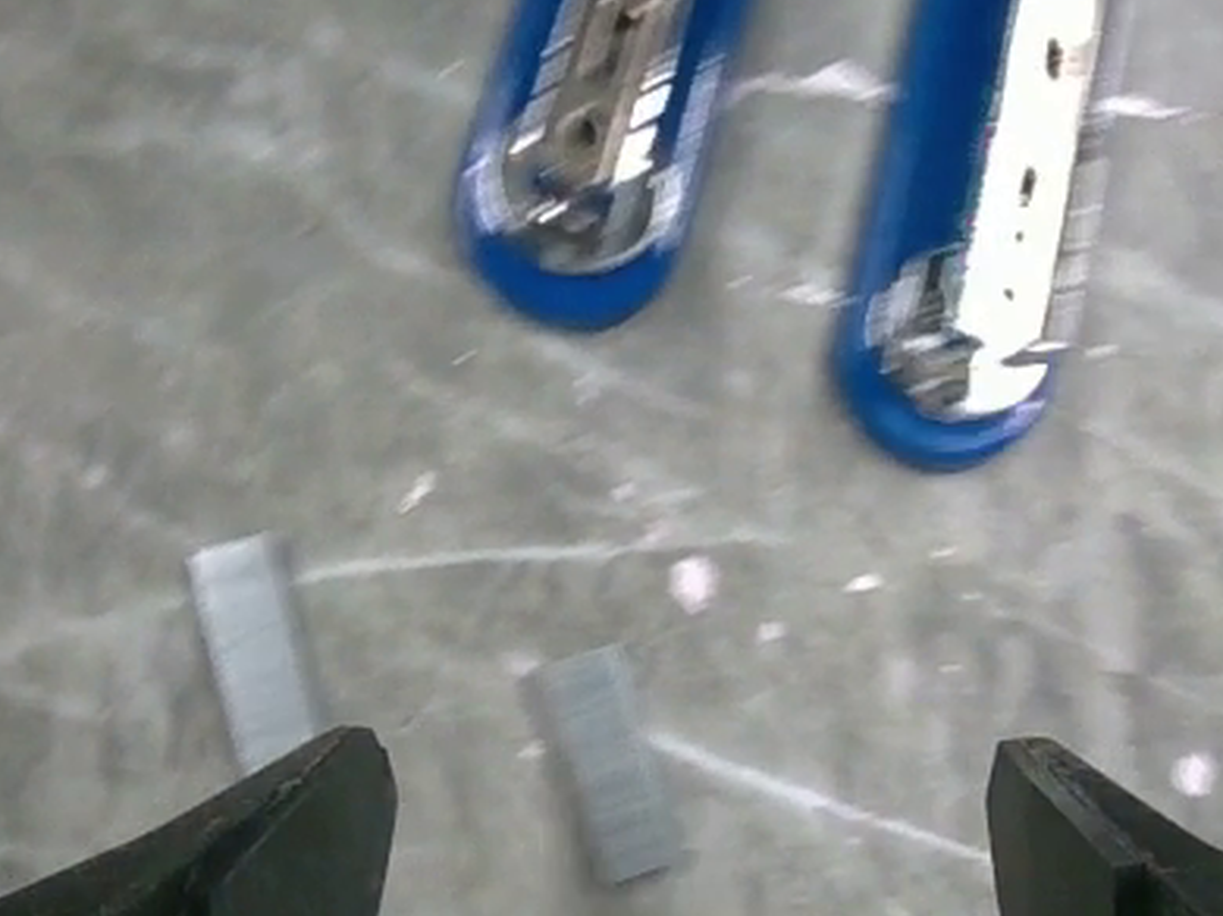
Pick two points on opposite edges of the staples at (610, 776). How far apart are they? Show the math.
True size ≈ 3.7 cm
Endpoints: (574, 658), (641, 877)
Apparent size = √((641 - 574)² + (877 - 658)²) = 229 px
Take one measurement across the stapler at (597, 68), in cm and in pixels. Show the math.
True size ≈ 3.4 cm
Endpoints: (505, 43), (714, 100)
Apparent size = √((714 - 505)² + (100 - 43)²) = 217 px
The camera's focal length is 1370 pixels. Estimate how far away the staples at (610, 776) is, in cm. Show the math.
Distance from the camera = focal length × true size / apparent size = 1370 × 3.7 / 229 = 22.1 cm
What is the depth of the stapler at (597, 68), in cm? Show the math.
Distance from the camera = focal length × true size / apparent size = 1370 × 3.4 / 217 = 21.5 cm
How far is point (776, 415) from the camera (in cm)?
22.8
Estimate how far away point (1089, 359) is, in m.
0.237
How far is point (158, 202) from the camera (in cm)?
21.3
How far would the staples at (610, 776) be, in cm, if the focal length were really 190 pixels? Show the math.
Distance from the camera = focal length × true size / apparent size = 190 × 3.7 / 229 = 3.1 cm
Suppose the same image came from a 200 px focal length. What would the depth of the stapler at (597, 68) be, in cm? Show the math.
Distance from the camera = focal length × true size / apparent size = 200 × 3.4 / 217 = 3.1 cm
